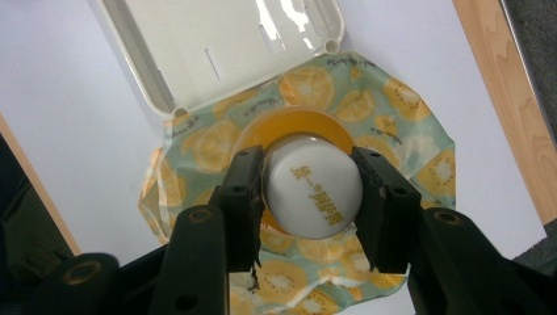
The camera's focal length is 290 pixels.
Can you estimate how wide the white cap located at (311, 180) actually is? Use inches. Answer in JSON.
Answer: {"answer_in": 1.2}
